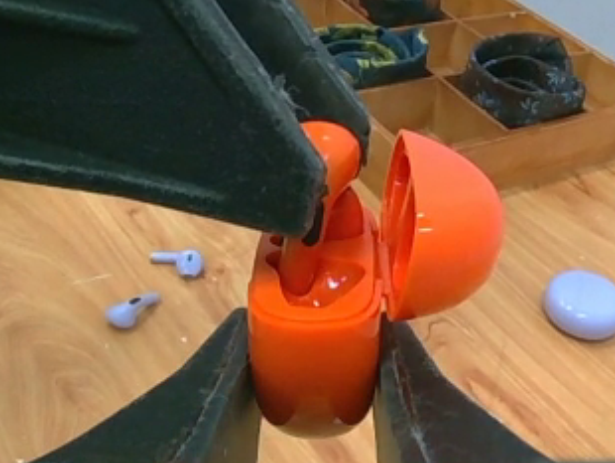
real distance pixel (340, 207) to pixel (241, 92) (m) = 0.030
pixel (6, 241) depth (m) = 0.468
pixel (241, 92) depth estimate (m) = 0.110
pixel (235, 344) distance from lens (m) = 0.127
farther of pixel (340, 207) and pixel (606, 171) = pixel (606, 171)
